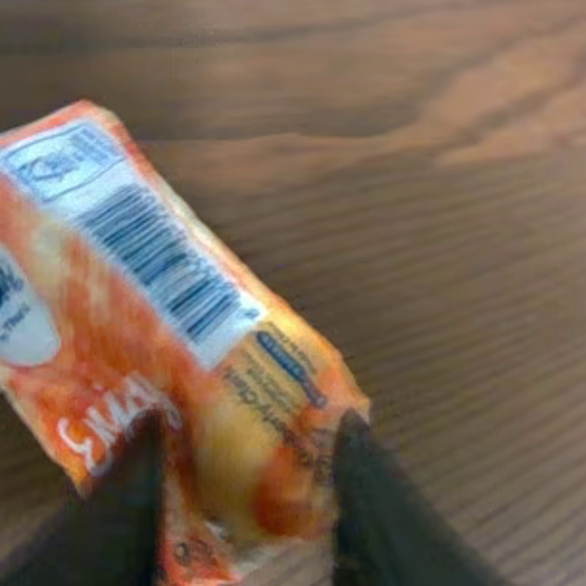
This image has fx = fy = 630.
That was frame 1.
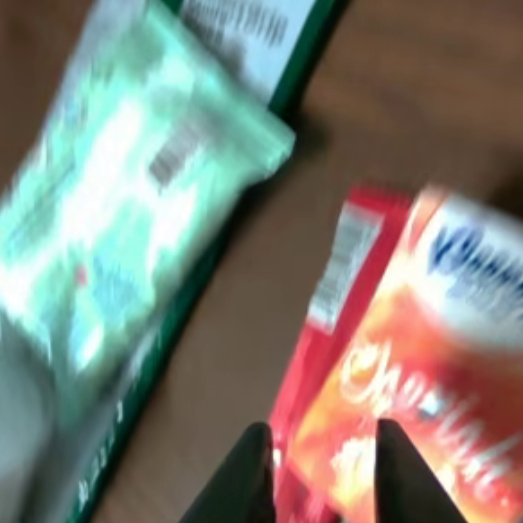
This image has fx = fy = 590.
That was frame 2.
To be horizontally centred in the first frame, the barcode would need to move right.
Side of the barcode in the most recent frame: right.
